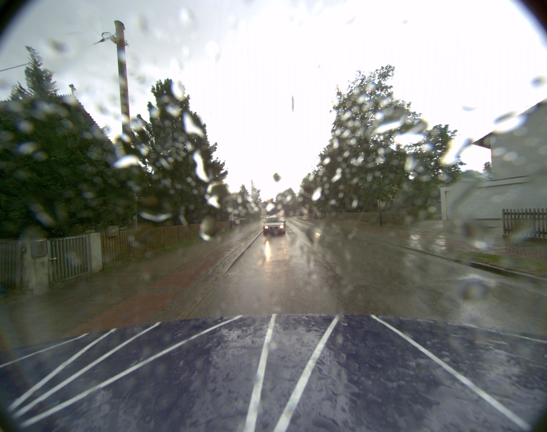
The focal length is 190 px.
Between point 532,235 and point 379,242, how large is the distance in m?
4.84

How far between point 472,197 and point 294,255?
49.0 ft

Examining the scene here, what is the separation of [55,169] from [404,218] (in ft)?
53.8

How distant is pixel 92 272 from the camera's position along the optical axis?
514 centimetres

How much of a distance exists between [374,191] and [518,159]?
1049 centimetres

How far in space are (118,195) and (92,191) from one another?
782 millimetres

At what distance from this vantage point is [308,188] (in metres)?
49.6

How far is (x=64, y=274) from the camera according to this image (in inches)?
178

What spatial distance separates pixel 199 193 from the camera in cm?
1338

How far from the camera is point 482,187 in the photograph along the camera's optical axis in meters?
13.1

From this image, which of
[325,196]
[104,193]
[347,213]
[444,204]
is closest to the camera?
[104,193]

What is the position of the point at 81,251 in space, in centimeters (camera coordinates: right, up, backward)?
(-497, -85, -494)

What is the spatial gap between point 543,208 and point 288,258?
1565 centimetres

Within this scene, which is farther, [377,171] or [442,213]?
[377,171]

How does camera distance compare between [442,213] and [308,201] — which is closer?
[442,213]

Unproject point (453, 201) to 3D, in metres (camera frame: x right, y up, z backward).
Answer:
(13.64, 1.28, -14.66)

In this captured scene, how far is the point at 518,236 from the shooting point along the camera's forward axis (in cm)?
705

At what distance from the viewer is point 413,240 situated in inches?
367

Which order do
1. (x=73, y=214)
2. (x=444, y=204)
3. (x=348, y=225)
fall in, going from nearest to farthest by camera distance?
(x=73, y=214) → (x=444, y=204) → (x=348, y=225)

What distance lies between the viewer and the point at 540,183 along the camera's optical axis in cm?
1108

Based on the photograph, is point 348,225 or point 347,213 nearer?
point 348,225

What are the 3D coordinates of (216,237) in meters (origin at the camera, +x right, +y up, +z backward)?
(-4.44, -1.49, -14.77)

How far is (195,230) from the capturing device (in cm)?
1180
